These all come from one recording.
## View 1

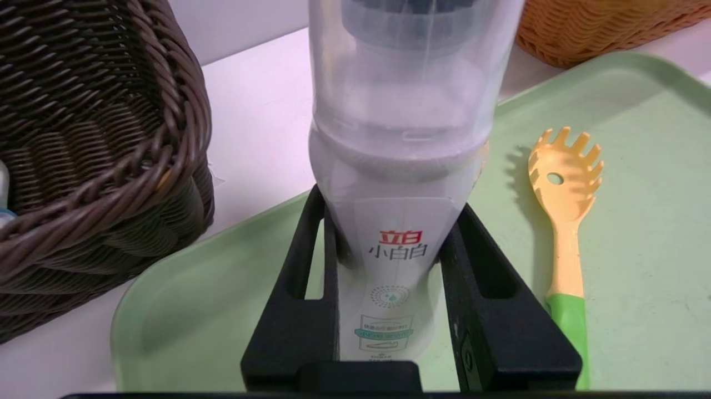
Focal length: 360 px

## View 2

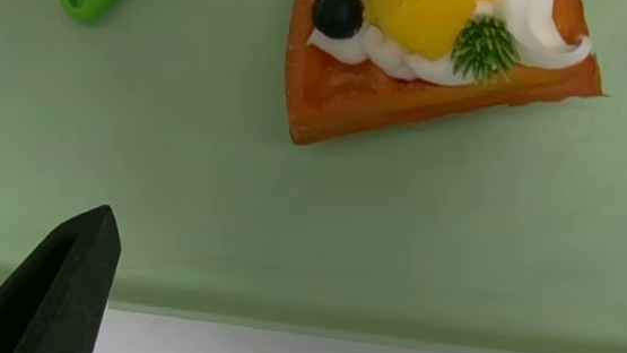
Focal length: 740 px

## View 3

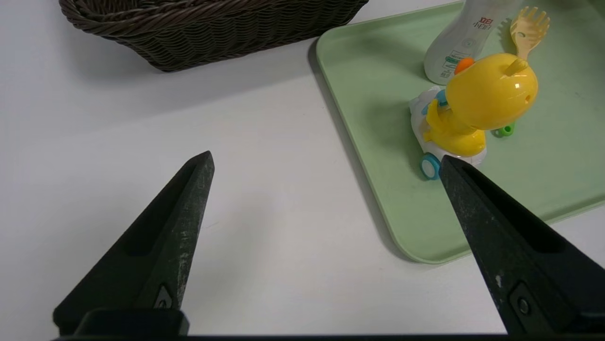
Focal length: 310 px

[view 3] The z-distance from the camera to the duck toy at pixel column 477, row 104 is 21 centimeters.
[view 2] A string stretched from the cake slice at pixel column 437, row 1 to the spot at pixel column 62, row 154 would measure 14 centimeters.
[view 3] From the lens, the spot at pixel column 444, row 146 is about 26 centimeters away.
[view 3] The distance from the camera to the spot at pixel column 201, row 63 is 33 centimeters.
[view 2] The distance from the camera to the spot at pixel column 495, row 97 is 20 centimeters.
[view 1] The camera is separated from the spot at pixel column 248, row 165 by 24 centimeters.
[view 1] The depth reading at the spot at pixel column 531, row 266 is 19 centimeters.
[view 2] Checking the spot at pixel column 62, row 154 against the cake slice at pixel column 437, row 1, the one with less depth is the cake slice at pixel column 437, row 1.
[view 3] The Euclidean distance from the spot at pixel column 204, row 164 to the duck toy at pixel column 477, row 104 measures 19 centimeters.
